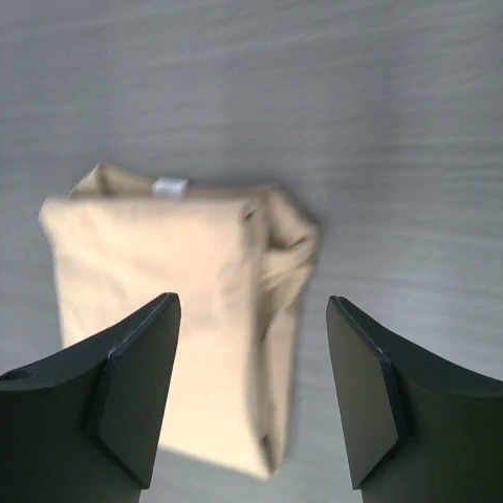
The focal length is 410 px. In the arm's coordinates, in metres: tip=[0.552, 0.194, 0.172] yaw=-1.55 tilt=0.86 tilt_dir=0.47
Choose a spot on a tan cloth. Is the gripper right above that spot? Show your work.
Tan cloth: pixel (232, 250)
Where the gripper would land: (350, 254)
Offset right in the image ≈ -0.072 m
Offset up in the image ≈ 0.002 m
Image right, in the arm's axes = (cos(yaw), sin(yaw)) = (cos(-1.55), sin(-1.55)) = (0.021, -1.000)
Image up, in the arm's axes = (-sin(yaw), cos(yaw)) = (1.000, 0.021)
Move = offset right × image right + offset up × image up = -0.072 × (0.021, -1.000) + 0.002 × (1.000, 0.021) = (0.000, 0.072) m
Goal = tip + move = (0.552, 0.194) + (0.000, 0.072) = (0.552, 0.266) m
Length of the move = √(0.000² + 0.072²) = 0.072 m
Lined up (within 0.02 m)? 0.072 ≥ 0.02, so no
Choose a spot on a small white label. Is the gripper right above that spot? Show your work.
Small white label: pixel (167, 188)
Where the gripper would land: (350, 254)
Offset right in the image ≈ -0.149 m
Offset up in the image ≈ 0.046 m
Image right, in the arm's axes = (cos(yaw), sin(yaw)) = (cos(-1.55), sin(-1.55)) = (0.021, -1.000)
Image up, in the arm's axes = (-sin(yaw), cos(yaw)) = (1.000, 0.021)
Move = offset right × image right + offset up × image up = -0.149 × (0.021, -1.000) + 0.046 × (1.000, 0.021) = (0.043, 0.150) m
Goal = tip + move = (0.552, 0.194) + (0.043, 0.150) = (0.595, 0.344) m
Length of the move = √(0.043² + 0.150²) = 0.156 m
Lined up (within 0.02 m)? 0.156 ≥ 0.02, so no
